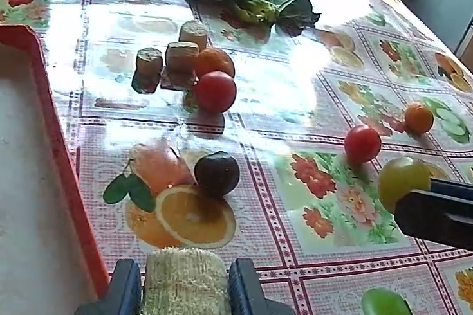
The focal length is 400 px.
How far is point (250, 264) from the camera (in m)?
0.11
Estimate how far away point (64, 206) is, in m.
0.21
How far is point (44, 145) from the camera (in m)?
0.24
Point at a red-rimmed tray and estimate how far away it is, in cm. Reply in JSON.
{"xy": [65, 159], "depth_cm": 20.5}
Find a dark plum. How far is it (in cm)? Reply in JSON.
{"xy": [217, 173], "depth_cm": 23.6}
